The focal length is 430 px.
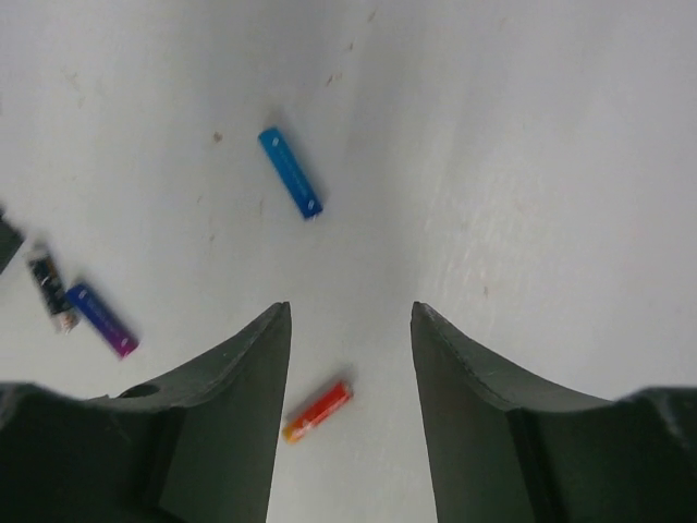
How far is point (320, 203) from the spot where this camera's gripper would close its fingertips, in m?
0.069

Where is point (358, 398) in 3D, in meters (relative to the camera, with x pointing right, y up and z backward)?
(0.003, -0.069, -0.221)

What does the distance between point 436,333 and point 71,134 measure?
19.5cm

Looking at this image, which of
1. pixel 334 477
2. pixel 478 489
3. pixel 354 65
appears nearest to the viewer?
pixel 478 489

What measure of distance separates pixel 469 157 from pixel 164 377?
155 mm

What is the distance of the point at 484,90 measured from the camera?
7.24 inches

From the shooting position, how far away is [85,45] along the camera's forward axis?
0.624ft

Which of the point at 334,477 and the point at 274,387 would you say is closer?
the point at 274,387

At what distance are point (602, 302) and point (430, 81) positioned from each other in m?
0.131

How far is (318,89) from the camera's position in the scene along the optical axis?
0.188 meters

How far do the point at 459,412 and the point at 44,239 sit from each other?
222 millimetres

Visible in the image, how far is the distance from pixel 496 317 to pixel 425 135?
0.093m

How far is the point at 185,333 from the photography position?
219mm

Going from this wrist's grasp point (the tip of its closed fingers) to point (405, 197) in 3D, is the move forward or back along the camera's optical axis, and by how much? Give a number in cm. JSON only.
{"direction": "forward", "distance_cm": 4.7}

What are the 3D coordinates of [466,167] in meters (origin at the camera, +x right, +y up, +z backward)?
(0.051, 0.044, -0.192)

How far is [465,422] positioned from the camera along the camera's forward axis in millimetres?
79

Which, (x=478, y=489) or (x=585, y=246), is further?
(x=585, y=246)

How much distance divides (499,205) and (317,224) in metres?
0.084

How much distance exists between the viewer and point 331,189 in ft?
0.648

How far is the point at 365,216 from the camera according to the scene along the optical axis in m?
0.199

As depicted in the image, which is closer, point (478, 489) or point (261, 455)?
point (478, 489)

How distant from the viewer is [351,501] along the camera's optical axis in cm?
23.6

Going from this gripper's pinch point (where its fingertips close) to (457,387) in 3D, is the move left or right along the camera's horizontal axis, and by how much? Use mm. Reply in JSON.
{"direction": "right", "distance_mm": 22}

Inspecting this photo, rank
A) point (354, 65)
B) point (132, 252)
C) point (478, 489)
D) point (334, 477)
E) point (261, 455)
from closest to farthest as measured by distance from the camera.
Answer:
point (478, 489) < point (261, 455) < point (354, 65) < point (132, 252) < point (334, 477)

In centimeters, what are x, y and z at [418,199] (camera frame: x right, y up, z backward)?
(3.0, 3.0, -19.6)

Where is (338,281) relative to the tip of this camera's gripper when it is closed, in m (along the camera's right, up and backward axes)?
(-0.006, 0.008, -0.058)

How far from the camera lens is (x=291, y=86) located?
0.619 feet
